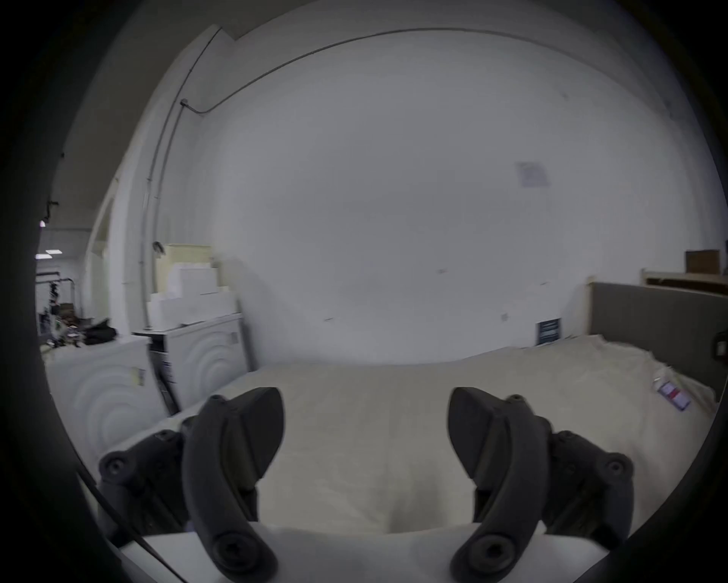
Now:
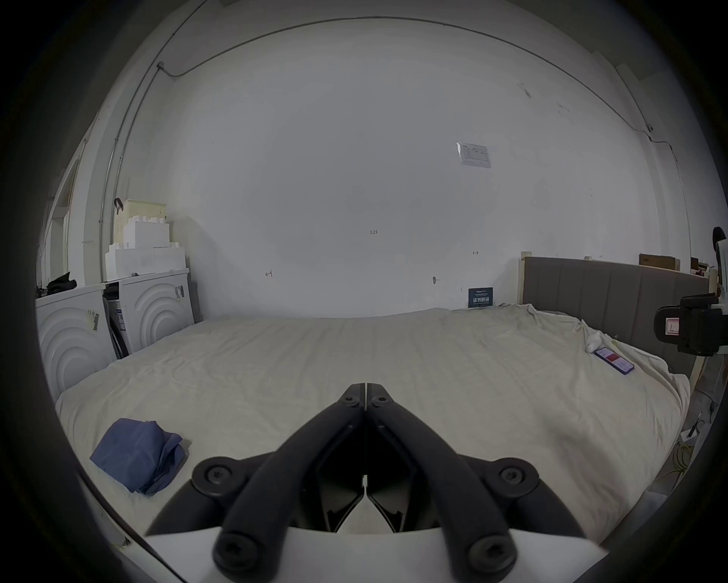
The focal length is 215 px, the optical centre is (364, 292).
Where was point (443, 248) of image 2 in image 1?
[512, 283]
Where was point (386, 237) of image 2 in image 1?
[453, 276]
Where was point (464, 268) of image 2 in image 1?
[532, 302]
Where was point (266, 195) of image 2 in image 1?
[319, 235]
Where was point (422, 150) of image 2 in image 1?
[480, 176]
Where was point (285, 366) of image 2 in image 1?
[368, 439]
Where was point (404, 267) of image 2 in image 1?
[473, 306]
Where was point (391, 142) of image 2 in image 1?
[446, 169]
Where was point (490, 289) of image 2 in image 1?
[558, 321]
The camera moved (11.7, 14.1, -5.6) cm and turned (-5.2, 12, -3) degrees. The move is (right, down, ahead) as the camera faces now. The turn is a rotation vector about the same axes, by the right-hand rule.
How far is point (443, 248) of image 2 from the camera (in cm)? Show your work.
Same point in image 1: (512, 283)
Lens distortion: too large to triangulate
Depth ≈ 116.3 cm
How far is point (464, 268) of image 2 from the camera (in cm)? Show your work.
Same point in image 1: (532, 302)
Lens distortion: too large to triangulate
Depth ≈ 117.7 cm
